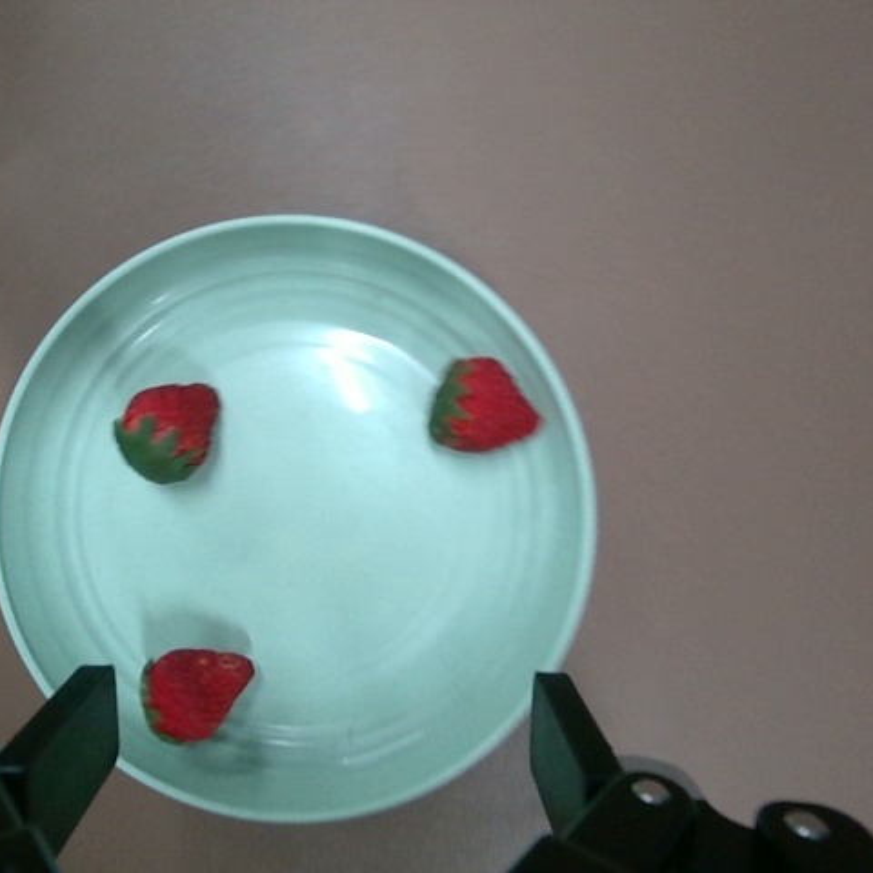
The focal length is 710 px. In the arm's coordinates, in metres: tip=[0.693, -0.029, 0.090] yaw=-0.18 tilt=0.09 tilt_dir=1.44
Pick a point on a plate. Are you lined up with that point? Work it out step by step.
Plate: at (397, 577)
Spot straight below the gripper: (342, 618)
Error right in the picture ≈ 0.020 m
Error up in the picture ≈ 0.015 m
Picture right, in the arm's axes = (cos(yaw), sin(yaw)) = (cos(-0.18), sin(-0.18)) = (0.984, -0.179)
Picture up, in the arm's axes = (-sin(yaw), cos(yaw)) = (0.179, 0.984)
Move = error right × picture right + error up × picture up = 0.020 × (0.984, -0.179) + 0.015 × (0.179, 0.984) = (0.022, 0.011) m
Goal = tip + move = (0.693, -0.029) + (0.022, 0.011) = (0.715, -0.018) m
Distance to move = √(0.022² + 0.011²) = 0.025 m
Lined up (within 0.02 m)? 0.025 ≥ 0.02, so no
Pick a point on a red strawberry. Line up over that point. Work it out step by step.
Red strawberry: at (482, 413)
Spot straight below the gripper: (342, 618)
Error right in the picture ≈ 0.047 m
Error up in the picture ≈ 0.071 m
Picture right, in the arm's axes = (cos(yaw), sin(yaw)) = (cos(-0.18), sin(-0.18)) = (0.984, -0.179)
Picture up, in the arm's axes = (-sin(yaw), cos(yaw)) = (0.179, 0.984)
Move = error right × picture right + error up × picture up = 0.047 × (0.984, -0.179) + 0.071 × (0.179, 0.984) = (0.059, 0.061) m
Goal = tip + move = (0.693, -0.029) + (0.059, 0.061) = (0.752, 0.032) m
Distance to move = √(0.059² + 0.061²) = 0.085 m
Lined up already (within 0.02 m)? 0.085 ≥ 0.02, so no
